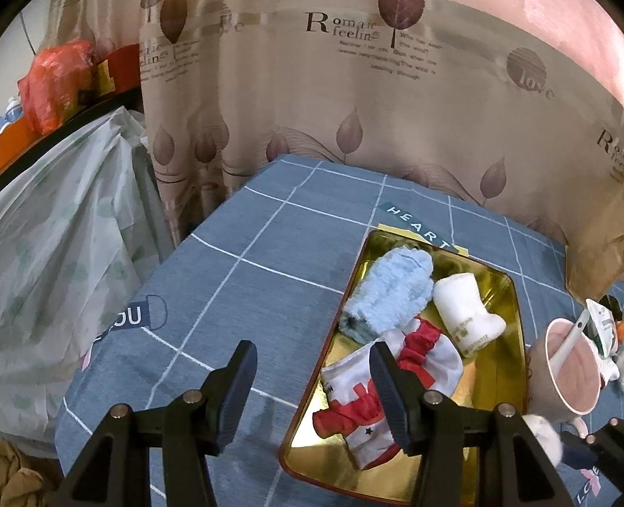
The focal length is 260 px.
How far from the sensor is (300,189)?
1.319 ft

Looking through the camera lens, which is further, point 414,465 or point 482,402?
point 482,402

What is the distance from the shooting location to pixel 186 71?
0.390m

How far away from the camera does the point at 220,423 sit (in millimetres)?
62

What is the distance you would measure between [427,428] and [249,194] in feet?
1.204

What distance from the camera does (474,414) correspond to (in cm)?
6.2

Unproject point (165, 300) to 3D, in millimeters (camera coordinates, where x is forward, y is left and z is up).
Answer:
(236, 151, -45)

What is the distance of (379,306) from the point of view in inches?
8.23

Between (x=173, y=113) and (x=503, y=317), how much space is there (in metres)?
0.625

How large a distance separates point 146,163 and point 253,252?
19.03 inches

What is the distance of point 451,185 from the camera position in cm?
42.9

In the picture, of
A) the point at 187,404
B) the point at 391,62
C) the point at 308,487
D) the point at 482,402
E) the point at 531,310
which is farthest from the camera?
the point at 391,62

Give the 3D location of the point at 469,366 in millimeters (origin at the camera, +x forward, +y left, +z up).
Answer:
(203, -155, -107)

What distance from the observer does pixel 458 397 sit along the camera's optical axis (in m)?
0.182

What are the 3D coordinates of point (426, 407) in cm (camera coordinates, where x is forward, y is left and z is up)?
(6.6, -3.7, -4.8)

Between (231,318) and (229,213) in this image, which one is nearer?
(231,318)

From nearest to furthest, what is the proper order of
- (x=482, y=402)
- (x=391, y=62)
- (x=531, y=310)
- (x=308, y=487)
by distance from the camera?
(x=308, y=487) → (x=482, y=402) → (x=531, y=310) → (x=391, y=62)

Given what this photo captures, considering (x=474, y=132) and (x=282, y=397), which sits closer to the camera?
(x=282, y=397)

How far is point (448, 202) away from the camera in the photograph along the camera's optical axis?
1.345ft

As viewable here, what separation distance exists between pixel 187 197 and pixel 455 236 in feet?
1.920

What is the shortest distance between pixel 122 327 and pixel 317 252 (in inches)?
9.16

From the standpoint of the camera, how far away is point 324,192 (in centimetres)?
39.9

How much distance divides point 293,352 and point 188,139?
520mm
